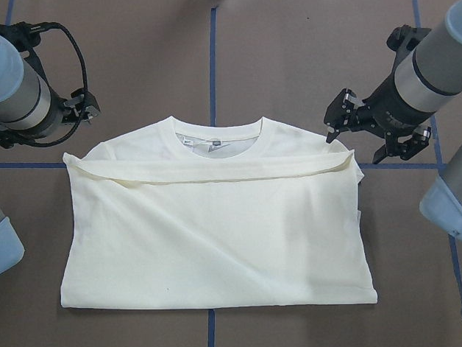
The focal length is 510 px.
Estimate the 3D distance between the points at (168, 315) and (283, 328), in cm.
18.0
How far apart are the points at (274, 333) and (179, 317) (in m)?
0.148
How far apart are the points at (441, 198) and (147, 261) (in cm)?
44.7
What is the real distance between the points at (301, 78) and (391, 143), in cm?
28.8
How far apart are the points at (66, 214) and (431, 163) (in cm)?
63.6
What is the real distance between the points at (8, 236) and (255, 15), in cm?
70.6
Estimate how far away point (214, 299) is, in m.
0.799
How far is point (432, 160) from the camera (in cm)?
90.3
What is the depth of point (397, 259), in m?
0.845
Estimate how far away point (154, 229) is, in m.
0.829
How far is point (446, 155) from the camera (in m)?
0.909
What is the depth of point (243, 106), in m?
0.941
